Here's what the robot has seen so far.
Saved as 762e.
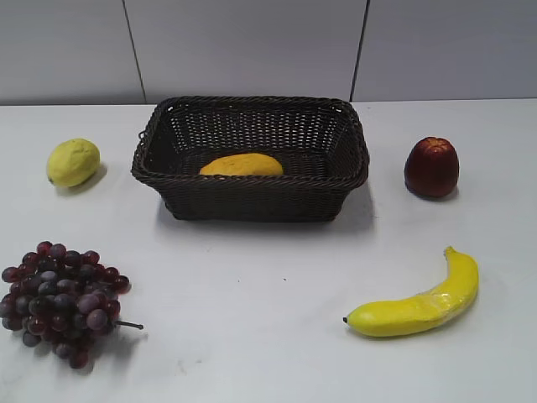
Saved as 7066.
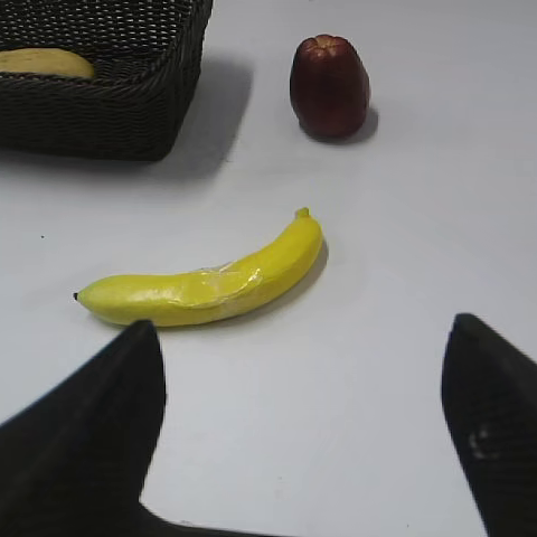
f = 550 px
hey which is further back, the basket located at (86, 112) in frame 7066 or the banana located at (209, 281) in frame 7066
That would be the basket.
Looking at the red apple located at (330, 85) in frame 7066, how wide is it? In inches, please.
Approximately 2.7 inches.
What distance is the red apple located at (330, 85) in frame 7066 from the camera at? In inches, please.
17.8 inches from the camera.
